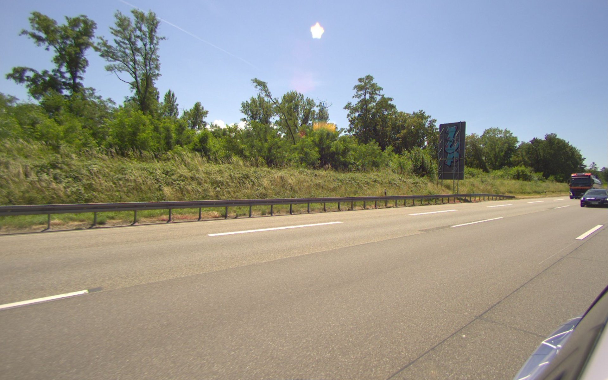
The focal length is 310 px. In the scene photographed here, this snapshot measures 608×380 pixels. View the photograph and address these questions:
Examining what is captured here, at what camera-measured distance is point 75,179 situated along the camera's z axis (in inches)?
542

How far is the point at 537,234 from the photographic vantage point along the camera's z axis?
9755mm

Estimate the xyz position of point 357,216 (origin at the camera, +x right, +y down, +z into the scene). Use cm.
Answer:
(288, 144, 1590)

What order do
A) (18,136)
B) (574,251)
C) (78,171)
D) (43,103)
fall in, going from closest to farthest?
(574,251)
(78,171)
(18,136)
(43,103)

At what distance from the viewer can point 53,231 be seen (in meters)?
10.5

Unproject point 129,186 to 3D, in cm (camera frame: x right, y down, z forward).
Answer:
(-782, 2, 1441)

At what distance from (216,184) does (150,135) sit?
11.5 meters

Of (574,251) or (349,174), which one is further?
(349,174)

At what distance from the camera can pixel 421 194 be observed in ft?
87.9

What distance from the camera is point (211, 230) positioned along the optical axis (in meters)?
10.4

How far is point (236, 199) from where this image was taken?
50.0ft

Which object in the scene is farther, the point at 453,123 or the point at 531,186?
the point at 531,186

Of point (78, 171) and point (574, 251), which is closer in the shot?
point (574, 251)

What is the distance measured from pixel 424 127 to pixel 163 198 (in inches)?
2412

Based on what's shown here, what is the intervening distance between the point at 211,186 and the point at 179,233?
23.8 ft

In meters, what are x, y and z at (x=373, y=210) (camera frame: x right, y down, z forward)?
(4.63, 1.44, 19.68)

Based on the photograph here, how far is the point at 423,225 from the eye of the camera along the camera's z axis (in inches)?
467

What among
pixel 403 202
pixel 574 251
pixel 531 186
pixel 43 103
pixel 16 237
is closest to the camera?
pixel 574 251

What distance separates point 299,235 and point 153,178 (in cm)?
963

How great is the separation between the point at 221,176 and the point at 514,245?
14.5 meters

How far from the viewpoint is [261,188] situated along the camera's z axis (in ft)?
61.3

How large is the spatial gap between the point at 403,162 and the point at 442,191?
5.46 metres

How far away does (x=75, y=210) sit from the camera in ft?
36.4
